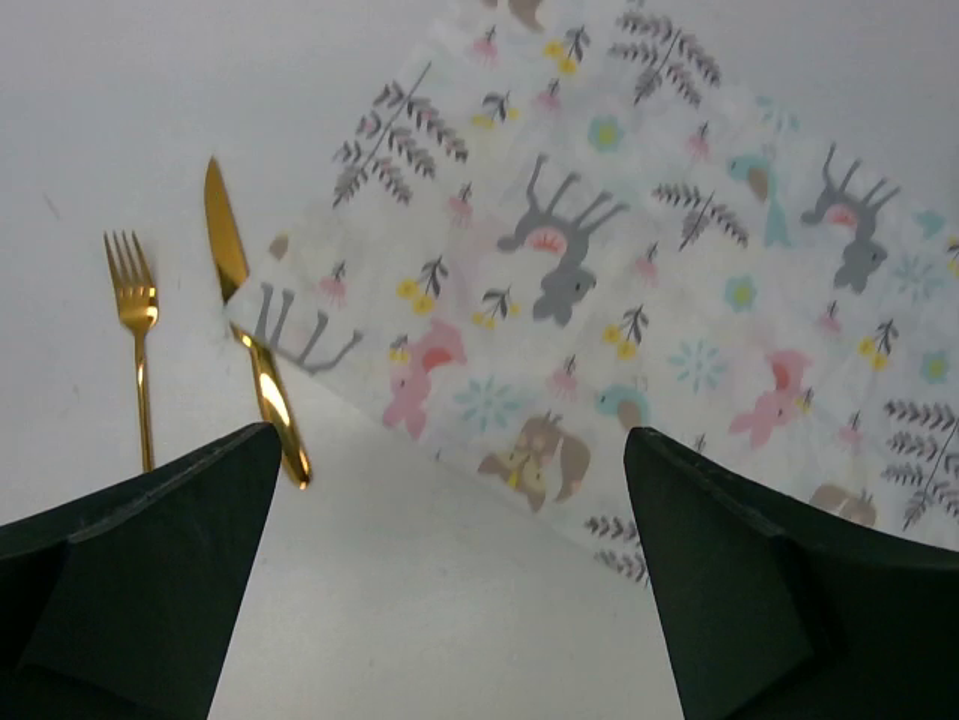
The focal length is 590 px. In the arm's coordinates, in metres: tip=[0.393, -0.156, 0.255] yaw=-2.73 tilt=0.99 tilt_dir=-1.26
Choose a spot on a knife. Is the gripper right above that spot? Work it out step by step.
Knife: pixel (273, 407)
Spot straight below the gripper: (411, 430)
Error right in the picture: about -0.087 m
Error up in the picture: about 0.014 m
Picture right, in the arm's axes = (cos(yaw), sin(yaw)) = (cos(-2.73), sin(-2.73)) = (-0.916, -0.400)
Picture up, in the arm's axes = (-sin(yaw), cos(yaw)) = (0.400, -0.916)
Move = error right * picture right + error up * picture up = -0.087 * (-0.916, -0.400) + 0.014 * (0.400, -0.916) = (0.085, 0.022) m
Goal = tip + move = (0.393, -0.156) + (0.085, 0.022) = (0.478, -0.134) m
Distance to move = sqrt(0.085^2 + 0.022^2) = 0.088 m
Lined up (within 0.02 m)? 0.088 >= 0.02, so no
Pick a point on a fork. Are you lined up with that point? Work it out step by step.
Fork: pixel (140, 321)
Spot straight below the gripper: (411, 430)
Error right in the picture: about -0.170 m
Error up in the picture: about 0.065 m
Picture right, in the arm's axes = (cos(yaw), sin(yaw)) = (cos(-2.73), sin(-2.73)) = (-0.916, -0.400)
Picture up, in the arm's axes = (-sin(yaw), cos(yaw)) = (0.400, -0.916)
Move = error right * picture right + error up * picture up = -0.170 * (-0.916, -0.400) + 0.065 * (0.400, -0.916) = (0.182, 0.008) m
Goal = tip + move = (0.393, -0.156) + (0.182, 0.008) = (0.575, -0.148) m
Distance to move = sqrt(0.182^2 + 0.008^2) = 0.182 m
Lined up (within 0.02 m)? 0.182 >= 0.02, so no
